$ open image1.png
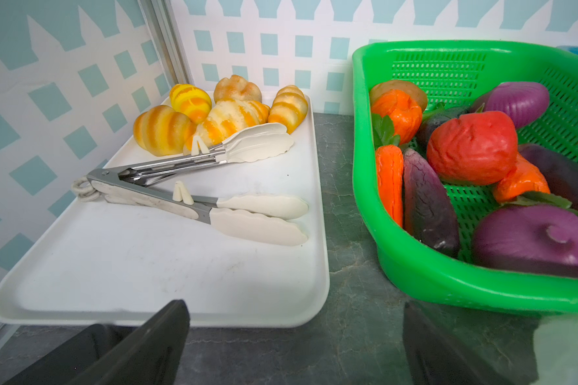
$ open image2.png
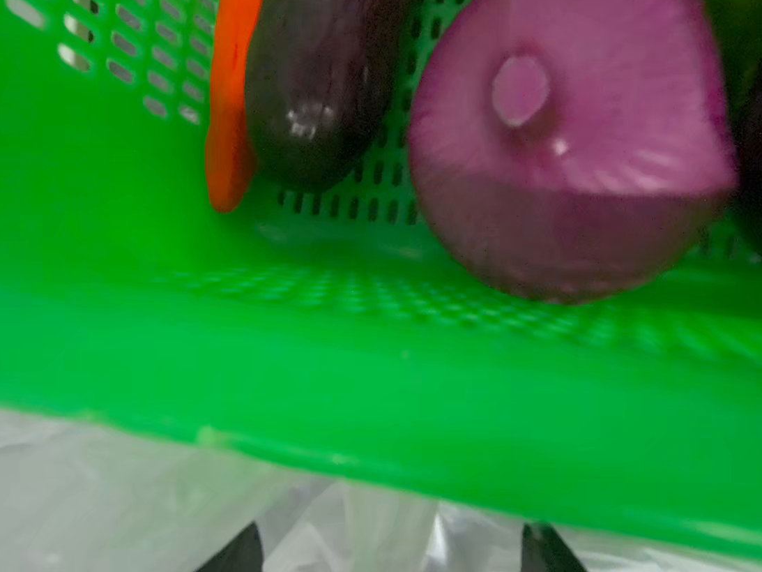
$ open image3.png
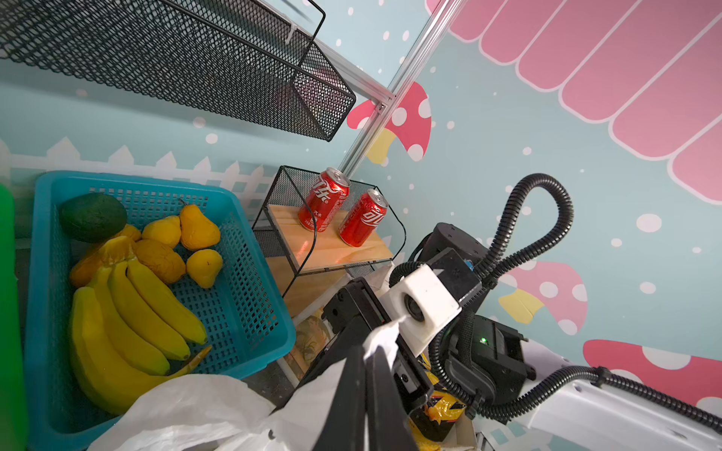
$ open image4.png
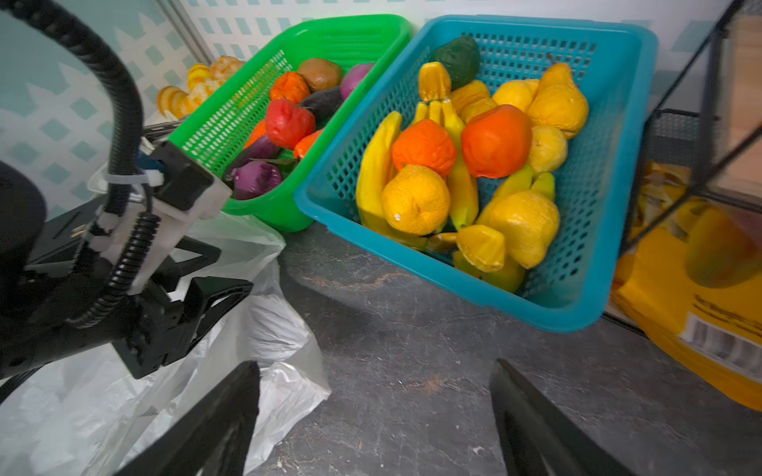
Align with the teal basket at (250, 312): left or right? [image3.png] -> Left.
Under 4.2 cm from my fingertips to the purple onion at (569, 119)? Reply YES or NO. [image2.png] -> NO.
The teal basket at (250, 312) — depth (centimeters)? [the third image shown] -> 44.8 cm.
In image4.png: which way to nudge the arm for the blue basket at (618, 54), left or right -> Right.
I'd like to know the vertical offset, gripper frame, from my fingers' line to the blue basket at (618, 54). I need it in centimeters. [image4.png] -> 11.6 cm up.
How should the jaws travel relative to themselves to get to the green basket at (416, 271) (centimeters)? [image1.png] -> 6.1 cm to the right, 0.6 cm up and 1.7 cm forward.
